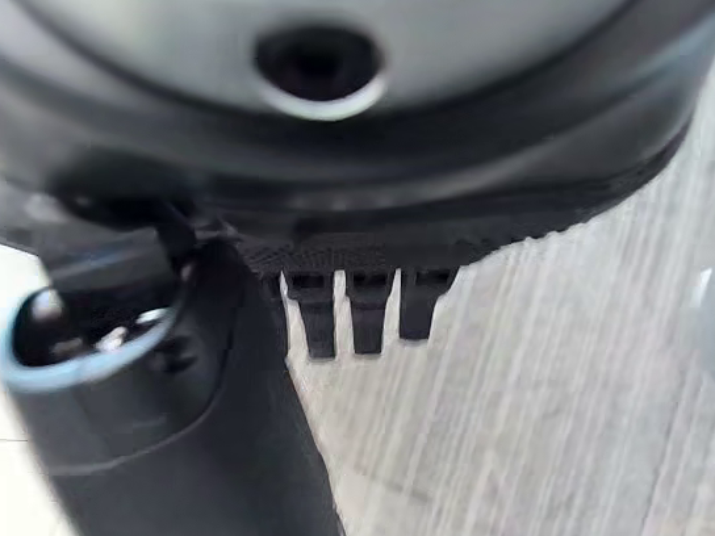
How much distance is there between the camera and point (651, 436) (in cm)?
34.9

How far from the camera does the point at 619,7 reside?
0.046 m

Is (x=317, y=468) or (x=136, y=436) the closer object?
(x=136, y=436)

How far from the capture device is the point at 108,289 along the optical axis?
57mm

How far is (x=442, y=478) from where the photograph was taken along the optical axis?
0.414 m

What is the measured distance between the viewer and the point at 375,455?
0.450 meters

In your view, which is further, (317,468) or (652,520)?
(652,520)

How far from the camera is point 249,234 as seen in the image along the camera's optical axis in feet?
0.215

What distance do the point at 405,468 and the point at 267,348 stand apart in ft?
1.408

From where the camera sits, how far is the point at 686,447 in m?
0.337

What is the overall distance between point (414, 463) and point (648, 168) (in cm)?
43.5

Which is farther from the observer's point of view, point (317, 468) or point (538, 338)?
point (538, 338)

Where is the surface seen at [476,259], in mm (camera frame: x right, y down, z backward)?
(25, -2, -84)

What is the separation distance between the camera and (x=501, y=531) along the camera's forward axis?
0.374m

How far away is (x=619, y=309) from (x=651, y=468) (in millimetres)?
144

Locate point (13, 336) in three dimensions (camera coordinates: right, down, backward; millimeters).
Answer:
(-49, 10, -55)

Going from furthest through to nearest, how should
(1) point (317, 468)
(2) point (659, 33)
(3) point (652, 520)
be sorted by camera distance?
1. (3) point (652, 520)
2. (1) point (317, 468)
3. (2) point (659, 33)

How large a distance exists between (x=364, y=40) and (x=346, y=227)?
1.09 inches

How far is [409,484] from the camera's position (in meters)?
0.426

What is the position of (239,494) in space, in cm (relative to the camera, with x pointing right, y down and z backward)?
(-1.9, 3.6, -5.9)

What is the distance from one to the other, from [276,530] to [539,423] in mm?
395

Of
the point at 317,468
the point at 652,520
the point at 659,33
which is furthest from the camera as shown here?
the point at 652,520

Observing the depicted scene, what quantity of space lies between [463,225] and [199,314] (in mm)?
45
